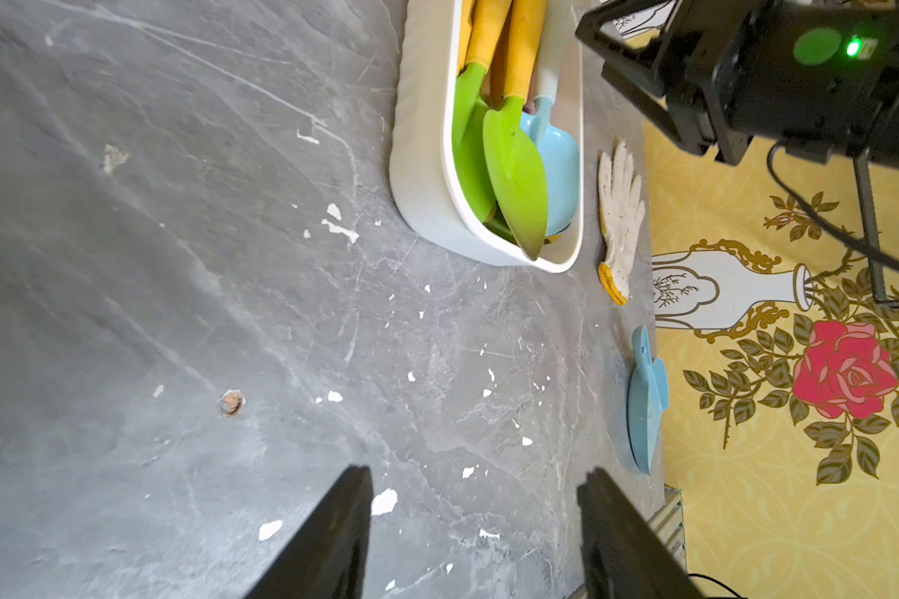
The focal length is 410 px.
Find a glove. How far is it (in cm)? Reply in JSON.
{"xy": [620, 184], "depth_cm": 57.8}
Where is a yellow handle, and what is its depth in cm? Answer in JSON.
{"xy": [527, 16], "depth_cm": 28.7}
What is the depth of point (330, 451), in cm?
21.3
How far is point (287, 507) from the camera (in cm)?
19.3
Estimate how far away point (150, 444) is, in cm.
15.7
